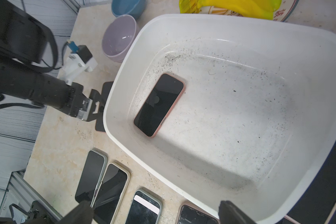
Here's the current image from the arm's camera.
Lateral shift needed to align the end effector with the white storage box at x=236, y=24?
Something like 13.2 centimeters right.
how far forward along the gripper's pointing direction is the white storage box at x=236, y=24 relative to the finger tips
Around 20.9 centimeters forward.
